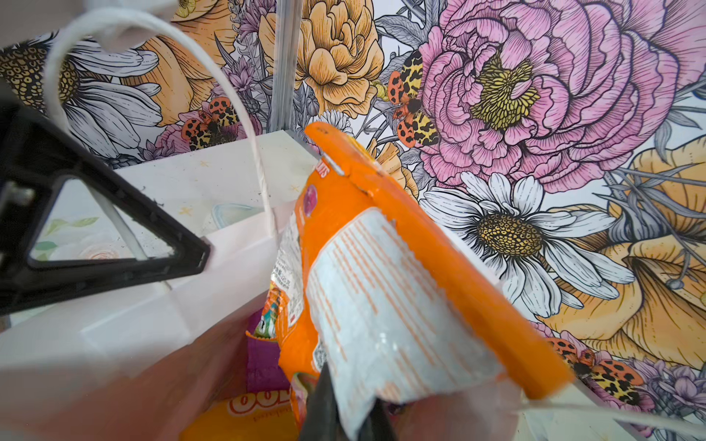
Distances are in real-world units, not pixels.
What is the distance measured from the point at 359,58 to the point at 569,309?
1.983 ft

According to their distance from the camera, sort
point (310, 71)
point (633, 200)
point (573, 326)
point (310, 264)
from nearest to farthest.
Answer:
point (310, 264), point (633, 200), point (573, 326), point (310, 71)

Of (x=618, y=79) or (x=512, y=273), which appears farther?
(x=512, y=273)

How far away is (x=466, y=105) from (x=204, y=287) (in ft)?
1.523

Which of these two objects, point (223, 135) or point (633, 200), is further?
point (223, 135)

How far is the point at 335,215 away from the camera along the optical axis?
8.9 centimetres

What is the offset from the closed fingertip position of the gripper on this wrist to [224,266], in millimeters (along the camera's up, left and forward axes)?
(32, 72, 54)

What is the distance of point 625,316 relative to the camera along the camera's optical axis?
391 mm

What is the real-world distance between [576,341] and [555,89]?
0.411 metres

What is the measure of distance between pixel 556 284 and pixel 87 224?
0.788 metres

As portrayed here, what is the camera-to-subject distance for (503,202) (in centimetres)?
44.1

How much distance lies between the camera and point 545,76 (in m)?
0.346

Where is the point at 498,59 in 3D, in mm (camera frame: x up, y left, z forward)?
(247, -229, 373)

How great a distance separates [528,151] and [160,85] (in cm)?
67.8

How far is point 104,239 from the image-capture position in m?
0.379

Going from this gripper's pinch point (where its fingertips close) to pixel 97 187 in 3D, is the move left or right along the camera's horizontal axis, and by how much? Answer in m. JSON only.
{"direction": "left", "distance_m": 0.093}

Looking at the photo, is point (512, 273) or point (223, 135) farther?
point (223, 135)

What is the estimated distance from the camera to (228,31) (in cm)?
51.0

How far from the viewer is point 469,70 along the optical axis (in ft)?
1.314

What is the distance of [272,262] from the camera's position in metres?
0.173

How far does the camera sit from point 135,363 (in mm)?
135

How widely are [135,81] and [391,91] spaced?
48.0 centimetres

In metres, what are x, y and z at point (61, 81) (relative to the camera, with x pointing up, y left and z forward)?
(0.227, 0.447, 0.390)

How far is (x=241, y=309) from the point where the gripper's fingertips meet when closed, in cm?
11.0

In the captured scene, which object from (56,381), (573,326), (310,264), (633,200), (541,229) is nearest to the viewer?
(310,264)

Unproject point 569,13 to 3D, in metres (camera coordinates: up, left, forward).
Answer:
(0.260, -0.281, 0.311)

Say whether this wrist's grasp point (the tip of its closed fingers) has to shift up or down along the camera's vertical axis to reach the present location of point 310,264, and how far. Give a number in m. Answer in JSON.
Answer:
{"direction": "up", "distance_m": 0.040}
